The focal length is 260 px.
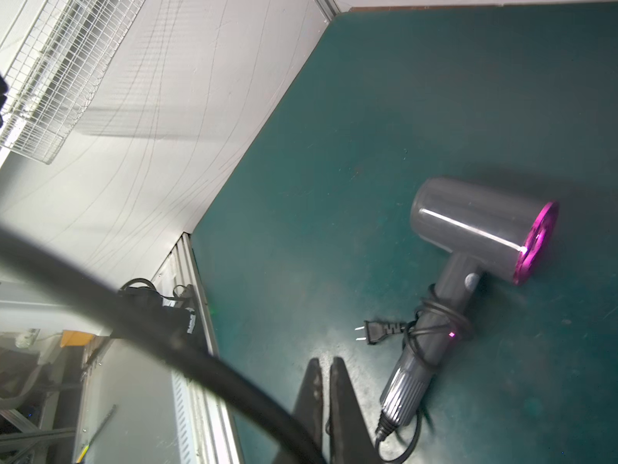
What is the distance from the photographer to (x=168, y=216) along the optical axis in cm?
78.8

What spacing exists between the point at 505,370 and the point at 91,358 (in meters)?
1.231

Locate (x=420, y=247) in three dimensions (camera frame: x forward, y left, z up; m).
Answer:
(0.329, -0.145, -0.018)

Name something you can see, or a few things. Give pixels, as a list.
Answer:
- cord (103,297)

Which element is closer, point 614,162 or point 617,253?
point 617,253

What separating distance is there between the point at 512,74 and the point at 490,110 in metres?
0.055

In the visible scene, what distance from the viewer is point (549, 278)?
0.775ft

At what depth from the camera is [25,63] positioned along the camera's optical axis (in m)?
0.494

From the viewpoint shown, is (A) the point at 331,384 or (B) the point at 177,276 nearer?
(A) the point at 331,384

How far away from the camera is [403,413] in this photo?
25.2 centimetres

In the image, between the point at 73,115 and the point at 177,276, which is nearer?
the point at 73,115

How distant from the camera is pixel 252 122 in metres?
0.750

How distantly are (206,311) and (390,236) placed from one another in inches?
17.61

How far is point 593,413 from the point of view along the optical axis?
0.193 meters

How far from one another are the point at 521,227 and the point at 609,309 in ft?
0.319

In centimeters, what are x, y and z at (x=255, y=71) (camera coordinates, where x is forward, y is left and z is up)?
(68.8, 13.9, 39.5)

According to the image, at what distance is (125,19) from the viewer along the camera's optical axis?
1.731ft

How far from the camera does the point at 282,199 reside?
563 millimetres
